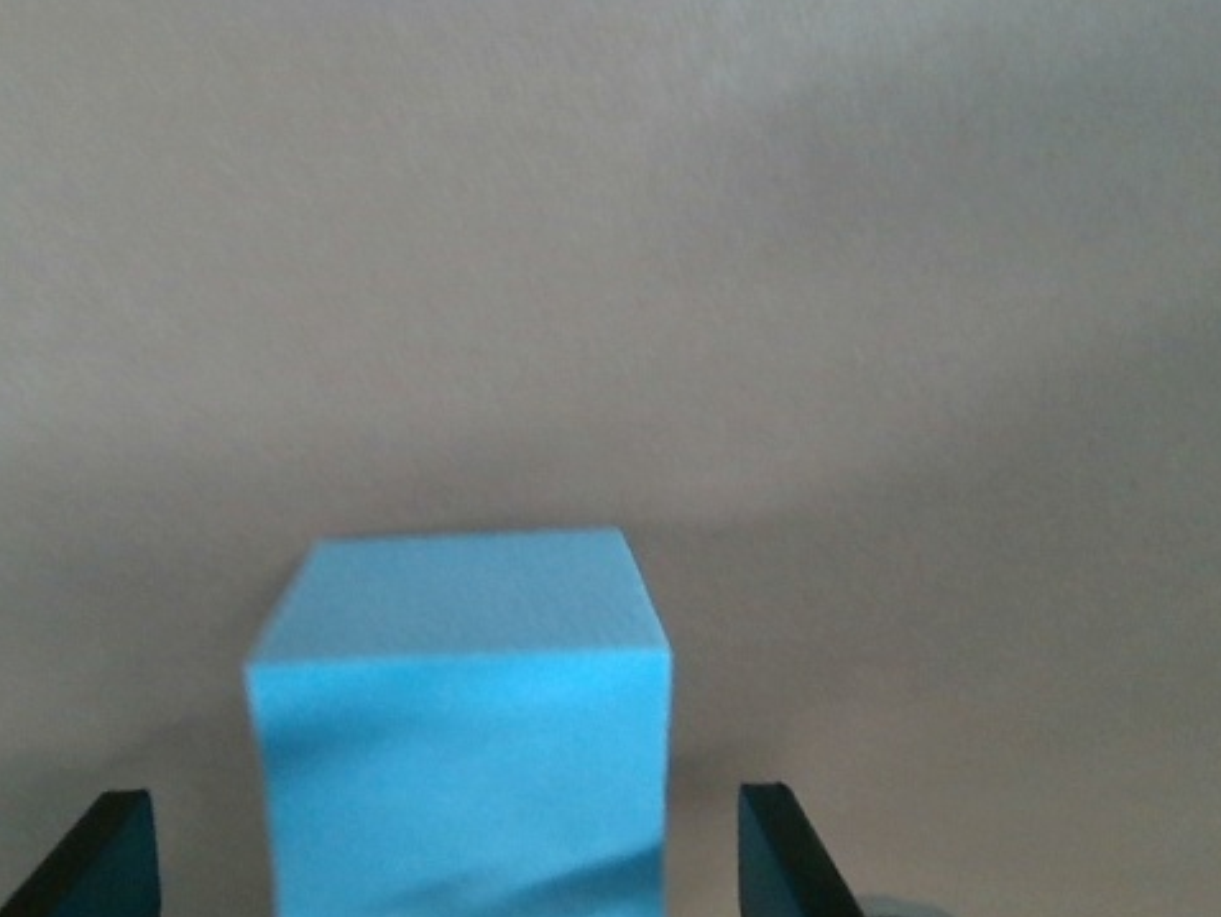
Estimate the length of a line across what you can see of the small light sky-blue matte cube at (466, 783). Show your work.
Actual span ~ 5.3 cm
Opposite edges: (266, 793), (664, 774)
Span in pixels = sqrt((664 - 266)**2 + (793 - 774)**2) = 398 px
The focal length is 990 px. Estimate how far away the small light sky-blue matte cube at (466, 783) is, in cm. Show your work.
Distance from the camera = focal length * actual span / span in pixels = 990 * 5.3 / 398 = 13.2 cm
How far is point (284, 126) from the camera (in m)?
0.17
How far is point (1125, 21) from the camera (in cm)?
17.3
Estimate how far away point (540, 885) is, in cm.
13.2
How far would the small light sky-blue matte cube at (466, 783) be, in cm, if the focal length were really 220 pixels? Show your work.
Distance from the camera = focal length * actual span / span in pixels = 220 * 5.3 / 398 = 2.9 cm
